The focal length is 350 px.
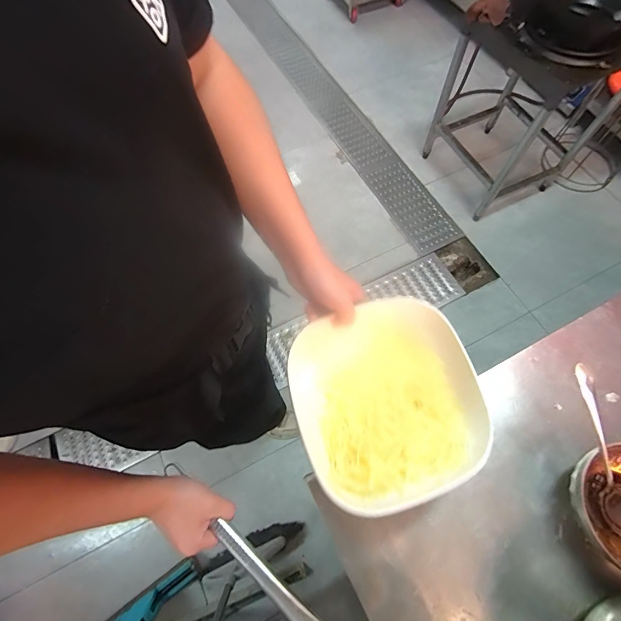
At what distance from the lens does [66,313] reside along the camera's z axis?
0.38 meters

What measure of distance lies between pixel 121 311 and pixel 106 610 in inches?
57.02

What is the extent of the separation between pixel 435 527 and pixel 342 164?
1821mm

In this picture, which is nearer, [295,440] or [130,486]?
[130,486]

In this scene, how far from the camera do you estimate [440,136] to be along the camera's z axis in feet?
5.91

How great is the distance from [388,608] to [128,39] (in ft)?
2.18

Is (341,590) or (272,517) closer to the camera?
(341,590)

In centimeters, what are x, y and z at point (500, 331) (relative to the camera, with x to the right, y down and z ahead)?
(82.4, 9.1, 152.5)

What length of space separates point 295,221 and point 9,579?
1.58 meters

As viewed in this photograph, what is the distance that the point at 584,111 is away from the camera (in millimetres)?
1895

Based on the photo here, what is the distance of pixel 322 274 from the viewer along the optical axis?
0.46 metres

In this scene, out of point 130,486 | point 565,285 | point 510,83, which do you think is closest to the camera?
point 130,486

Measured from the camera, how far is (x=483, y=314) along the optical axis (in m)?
1.56

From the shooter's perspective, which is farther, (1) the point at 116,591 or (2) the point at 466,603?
(1) the point at 116,591

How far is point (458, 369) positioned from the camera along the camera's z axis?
19.34 inches

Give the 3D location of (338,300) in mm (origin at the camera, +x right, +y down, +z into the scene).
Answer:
(36, -13, 463)

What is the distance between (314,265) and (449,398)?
263 millimetres

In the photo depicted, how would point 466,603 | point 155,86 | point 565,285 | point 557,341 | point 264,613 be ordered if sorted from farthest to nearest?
point 565,285 → point 264,613 → point 557,341 → point 466,603 → point 155,86

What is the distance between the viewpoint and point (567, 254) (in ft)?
5.53

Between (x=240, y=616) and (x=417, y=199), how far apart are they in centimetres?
188.0

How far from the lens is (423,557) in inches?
20.50

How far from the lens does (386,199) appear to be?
184.7 centimetres

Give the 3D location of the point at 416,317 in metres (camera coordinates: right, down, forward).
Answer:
(0.153, 0.010, 0.510)
